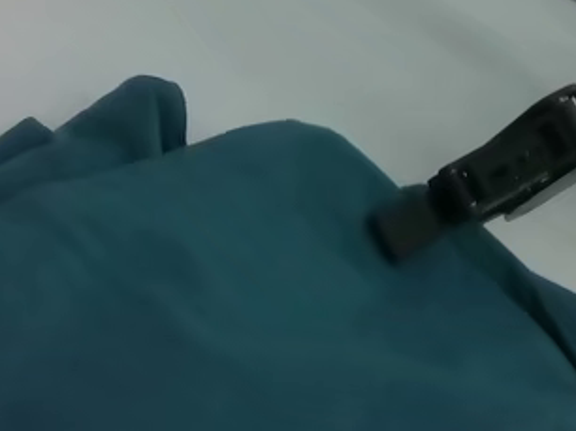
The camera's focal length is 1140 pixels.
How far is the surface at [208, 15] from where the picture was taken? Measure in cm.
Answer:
approximately 56.4 centimeters
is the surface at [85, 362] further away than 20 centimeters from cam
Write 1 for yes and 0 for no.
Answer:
1
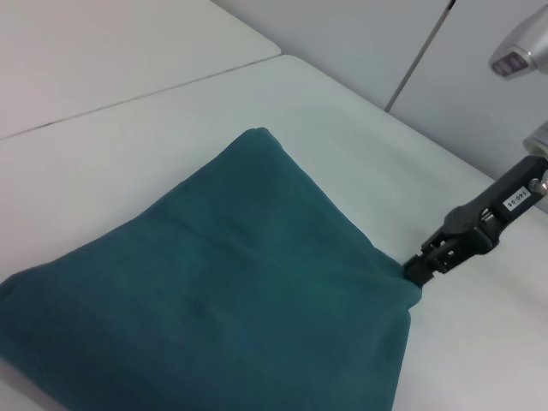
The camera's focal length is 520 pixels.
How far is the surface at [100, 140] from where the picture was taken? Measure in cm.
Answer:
approximately 45.8 centimeters
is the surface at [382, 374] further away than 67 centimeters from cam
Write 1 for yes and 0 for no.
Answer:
0
